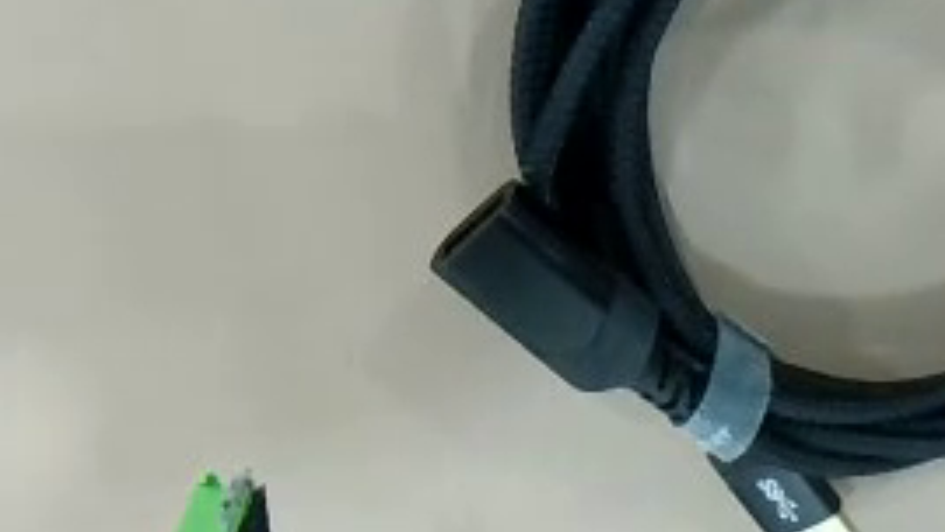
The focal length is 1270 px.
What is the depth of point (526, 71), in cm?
18.0
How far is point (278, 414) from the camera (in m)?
0.210
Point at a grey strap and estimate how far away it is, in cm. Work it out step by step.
Location: (740, 390)
Opposite edges: (713, 454), (752, 338)
Size in pixels = sqrt((752 - 713)**2 + (454 - 338)**2) = 122 px
True size ~ 2.0 cm
Depth = focal length * true size / size in pixels = 1270 * 2.0 / 122 = 20.8 cm
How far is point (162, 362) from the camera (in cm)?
20.6
